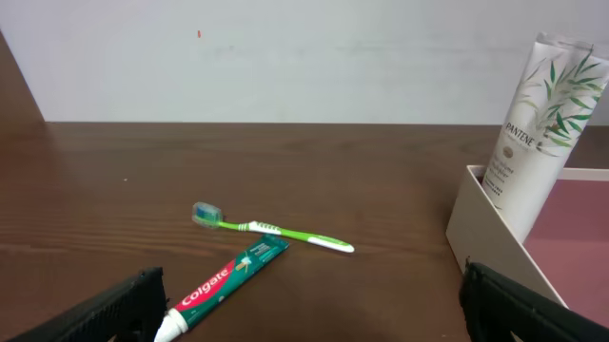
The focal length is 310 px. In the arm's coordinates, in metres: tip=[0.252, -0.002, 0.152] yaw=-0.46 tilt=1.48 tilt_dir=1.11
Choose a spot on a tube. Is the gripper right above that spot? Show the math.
Tube: pixel (565, 75)
Going straight down, the gripper lands: below the picture
Offset right in the picture ≈ 0.175 m
Offset up in the picture ≈ 0.148 m
Picture right, in the arm's axes = (cos(yaw), sin(yaw)) = (cos(-0.46), sin(-0.46)) = (0.896, -0.444)
Picture up, in the arm's axes = (-sin(yaw), cos(yaw)) = (0.444, 0.896)
Move = offset right × picture right + offset up × picture up = 0.175 × (0.896, -0.444) + 0.148 × (0.444, 0.896) = (0.223, 0.055) m
Goal = tip + move = (0.252, -0.002) + (0.223, 0.055) = (0.475, 0.053) m
Distance to move = √(0.223² + 0.055²) = 0.230 m
Lined up (within 0.02 m)? 0.230 ≥ 0.02, so no
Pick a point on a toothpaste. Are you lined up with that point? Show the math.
Toothpaste: pixel (193, 308)
Going straight down, the gripper lands: below the picture
Offset right in the picture ≈ -0.090 m
Offset up in the picture ≈ 0.094 m
Picture right, in the arm's axes = (cos(yaw), sin(yaw)) = (cos(-0.46), sin(-0.46)) = (0.896, -0.444)
Picture up, in the arm's axes = (-sin(yaw), cos(yaw)) = (0.444, 0.896)
Move = offset right × picture right + offset up × picture up = -0.090 × (0.896, -0.444) + 0.094 × (0.444, 0.896) = (-0.039, 0.124) m
Goal = tip + move = (0.252, -0.002) + (-0.039, 0.124) = (0.213, 0.122) m
Distance to move = √((-0.039)² + 0.124²) = 0.130 m
Lined up (within 0.02 m)? 0.130 ≥ 0.02, so no
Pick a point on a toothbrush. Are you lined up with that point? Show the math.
Toothbrush: pixel (206, 213)
Going straight down, the gripper lands: below the picture
Offset right in the picture ≈ -0.114 m
Offset up in the picture ≈ 0.215 m
Picture right, in the arm's axes = (cos(yaw), sin(yaw)) = (cos(-0.46), sin(-0.46)) = (0.896, -0.444)
Picture up, in the arm's axes = (-sin(yaw), cos(yaw)) = (0.444, 0.896)
Move = offset right × picture right + offset up × picture up = -0.114 × (0.896, -0.444) + 0.215 × (0.444, 0.896) = (-0.007, 0.243) m
Goal = tip + move = (0.252, -0.002) + (-0.007, 0.243) = (0.245, 0.241) m
Distance to move = √((-0.007)² + 0.243²) = 0.243 m
Lined up (within 0.02 m)? 0.243 ≥ 0.02, so no
